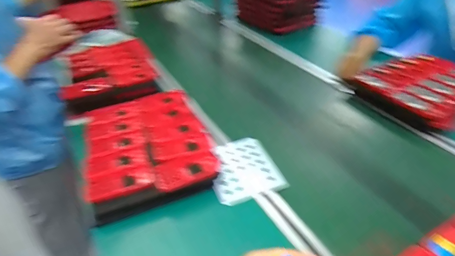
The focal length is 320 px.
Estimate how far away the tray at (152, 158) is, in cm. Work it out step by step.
Endpoints: (86, 184), (213, 142)
Physical span ≈ 31.1 cm
Span in pixels = √((213 − 86)² + (184 − 142)²) = 134 px
Distance from the camera = focal length × physical span ÷ span in pixels = 320 × 31.1 ÷ 134 = 74.3 cm
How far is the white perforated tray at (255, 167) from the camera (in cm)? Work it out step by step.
Endpoints: (213, 189), (278, 168)
Physical span ≈ 14.8 cm
Span in pixels = √((278 − 213)² + (189 − 168)²) = 68 px
Distance from the camera = focal length × physical span ÷ span in pixels = 320 × 14.8 ÷ 68 = 69.6 cm
